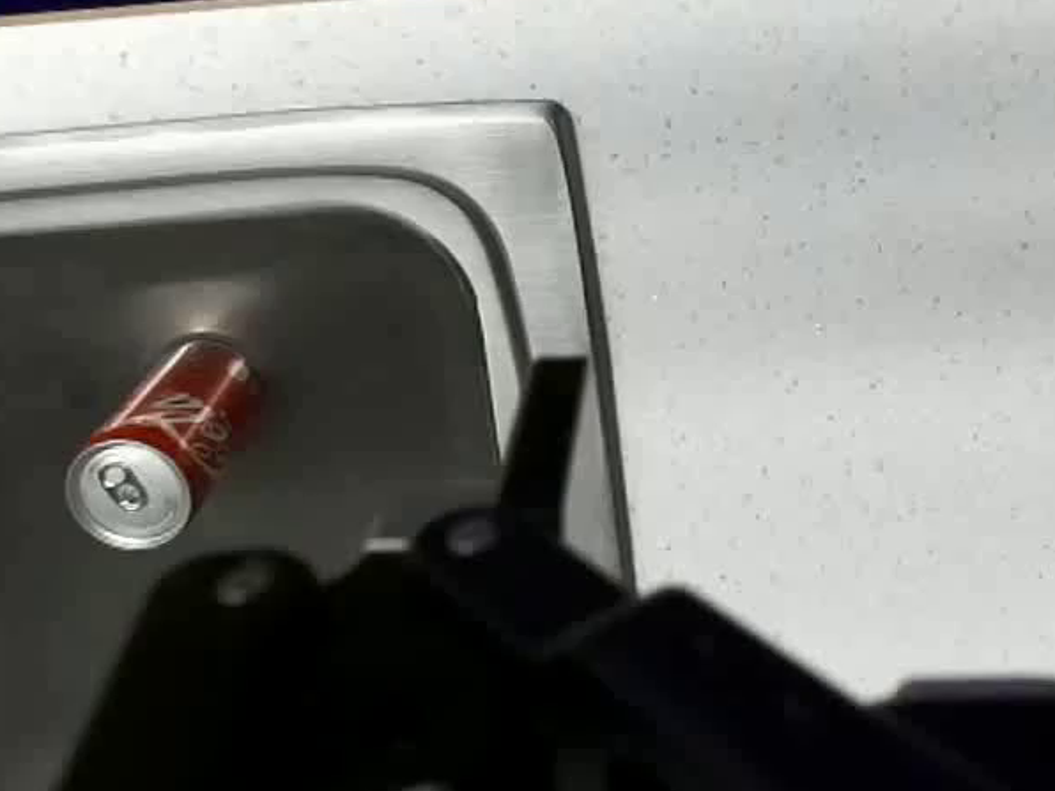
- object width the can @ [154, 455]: 5 cm
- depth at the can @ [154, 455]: 56 cm
